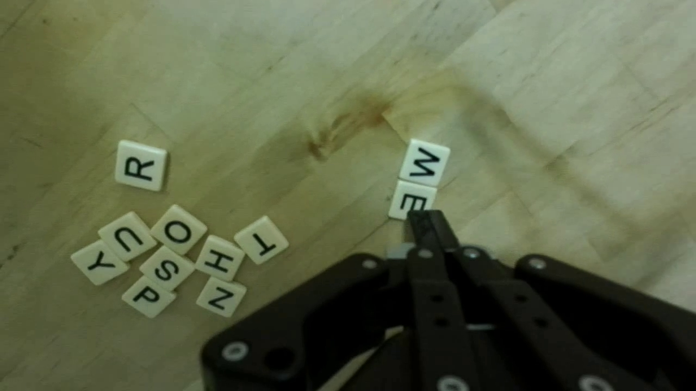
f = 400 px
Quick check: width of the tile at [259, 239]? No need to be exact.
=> 2 centimeters
